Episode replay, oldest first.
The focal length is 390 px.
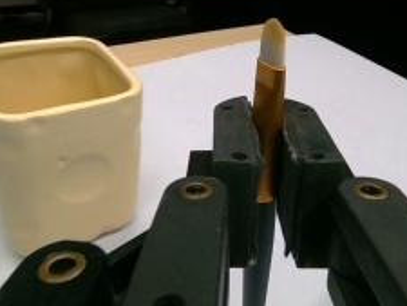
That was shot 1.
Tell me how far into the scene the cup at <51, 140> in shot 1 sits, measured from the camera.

Around 19.9 centimetres.

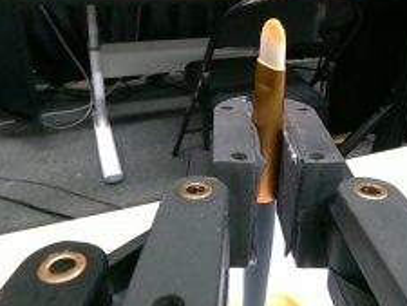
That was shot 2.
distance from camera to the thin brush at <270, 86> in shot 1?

Roughly 9.5 centimetres.

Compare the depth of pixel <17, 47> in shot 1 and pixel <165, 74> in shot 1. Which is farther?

Pixel <165, 74> in shot 1 is deeper.

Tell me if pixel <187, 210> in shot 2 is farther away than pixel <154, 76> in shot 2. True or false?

false

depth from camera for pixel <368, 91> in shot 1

Its depth is about 49.9 centimetres.

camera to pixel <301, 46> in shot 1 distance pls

That's 59.0 centimetres.

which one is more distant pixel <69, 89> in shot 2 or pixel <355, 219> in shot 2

Pixel <69, 89> in shot 2, I'd say.

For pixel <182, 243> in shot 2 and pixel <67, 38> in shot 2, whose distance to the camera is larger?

Pixel <67, 38> in shot 2 is the farther one.

